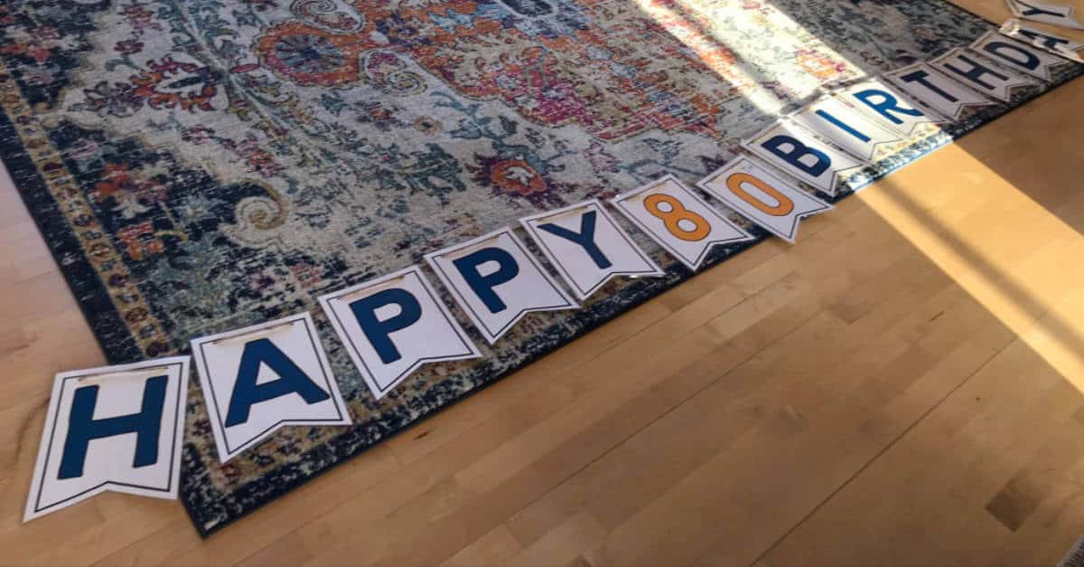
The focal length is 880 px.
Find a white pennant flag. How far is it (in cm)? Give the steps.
Pixel: (112, 435)
Edges: (23, 517), (188, 372)
Span in the image = sqrt((188 - 23)^2 + (517 - 372)^2) = 220 px
Real span: about 21.0 cm
Depth = focal length * real span / span in the image = 880 * 21.0 / 220 = 84.0 cm
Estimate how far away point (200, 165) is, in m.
1.114
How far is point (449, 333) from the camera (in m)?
0.969
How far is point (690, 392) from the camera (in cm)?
97.5
